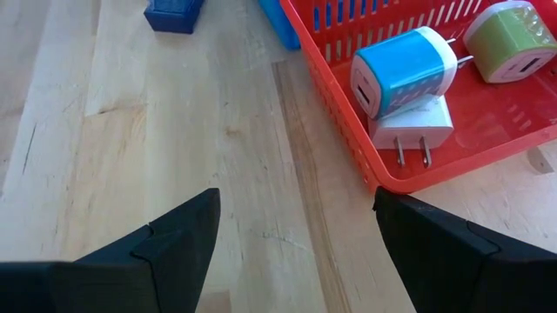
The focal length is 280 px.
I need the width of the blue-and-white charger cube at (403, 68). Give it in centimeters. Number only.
3
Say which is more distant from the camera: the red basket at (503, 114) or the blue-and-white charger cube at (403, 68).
red basket
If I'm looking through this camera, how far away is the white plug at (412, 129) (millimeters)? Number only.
135
